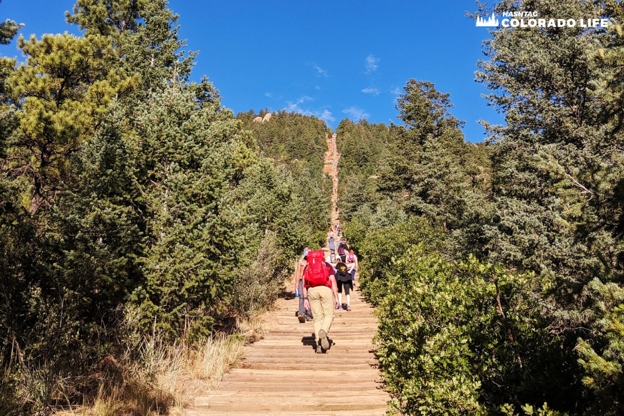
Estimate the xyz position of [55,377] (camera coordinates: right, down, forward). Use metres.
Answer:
(-2.99, 1.98, 4.12)

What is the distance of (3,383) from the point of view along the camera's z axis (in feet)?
12.7

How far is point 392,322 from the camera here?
17.8 feet

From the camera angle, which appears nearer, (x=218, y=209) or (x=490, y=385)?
(x=490, y=385)

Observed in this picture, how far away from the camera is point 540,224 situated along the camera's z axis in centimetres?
1025

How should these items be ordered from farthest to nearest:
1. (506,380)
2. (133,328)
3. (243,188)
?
(243,188) → (133,328) → (506,380)

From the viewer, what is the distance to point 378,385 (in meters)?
5.12

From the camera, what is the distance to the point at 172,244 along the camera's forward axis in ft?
19.1

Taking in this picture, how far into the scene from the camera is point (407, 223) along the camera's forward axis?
658 inches

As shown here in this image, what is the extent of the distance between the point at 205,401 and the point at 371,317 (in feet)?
20.9

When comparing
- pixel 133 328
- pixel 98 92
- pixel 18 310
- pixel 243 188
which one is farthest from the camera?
pixel 243 188

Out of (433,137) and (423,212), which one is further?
(433,137)

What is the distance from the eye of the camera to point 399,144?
113 ft

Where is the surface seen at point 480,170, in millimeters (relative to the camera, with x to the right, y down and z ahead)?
(17079, -3768, 35875)

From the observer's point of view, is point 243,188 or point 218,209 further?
point 243,188

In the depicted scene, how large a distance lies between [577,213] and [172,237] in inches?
226

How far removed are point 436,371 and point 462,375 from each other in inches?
14.1

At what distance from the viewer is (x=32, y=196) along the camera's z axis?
10211 millimetres

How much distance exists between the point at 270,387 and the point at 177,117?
494 centimetres

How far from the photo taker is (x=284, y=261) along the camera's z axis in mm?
15070

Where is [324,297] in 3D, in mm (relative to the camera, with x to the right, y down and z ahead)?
(245, 1702, 6746)

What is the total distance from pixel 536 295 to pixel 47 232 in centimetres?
999

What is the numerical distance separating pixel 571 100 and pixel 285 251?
38.0 feet
